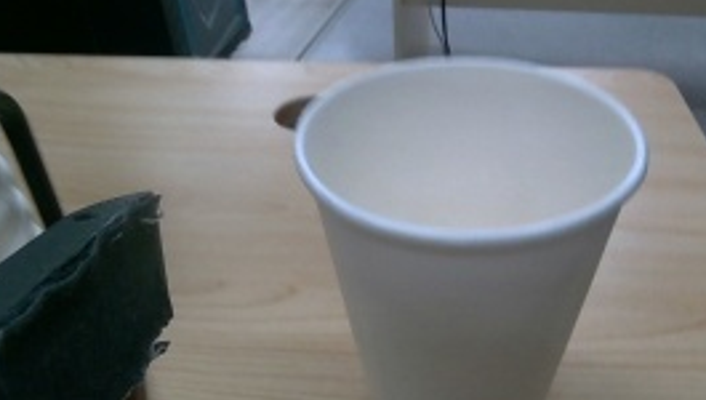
Which is closer to where the photo was taken from, the spot at pixel <201, 356> or the spot at pixel <504, 41>?
Depth-wise, of the spot at pixel <201, 356> and the spot at pixel <504, 41>, the nearer is the spot at pixel <201, 356>.
What distance separates the single white paper cup located at <472, 260> from the camera?
From the lens, the single white paper cup located at <472, 260> is about 4.6 inches away.
